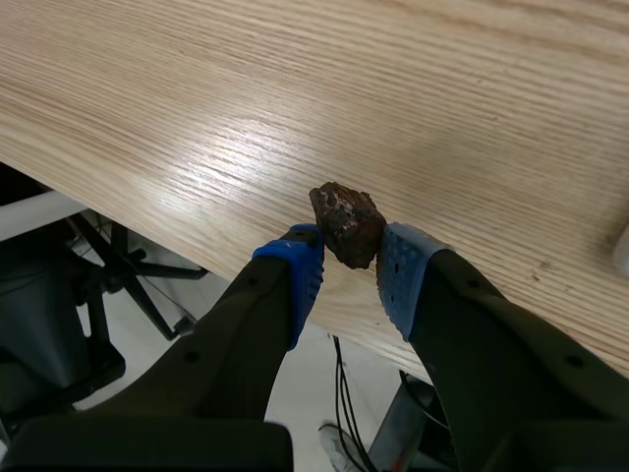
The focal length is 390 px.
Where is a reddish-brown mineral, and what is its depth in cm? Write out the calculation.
Position in the image: (350, 221)
Opposite edges: (324, 185), (372, 258)
Apparent size = sqrt((372 - 324)^2 + (258 - 185)^2) = 87 px
Physical size ≈ 3.0 cm
Distance = focal length * physical size / apparent size = 390 * 3.0 / 87 = 13.4 cm
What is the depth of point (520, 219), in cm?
11.0
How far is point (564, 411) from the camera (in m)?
0.067
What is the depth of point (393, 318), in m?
0.134
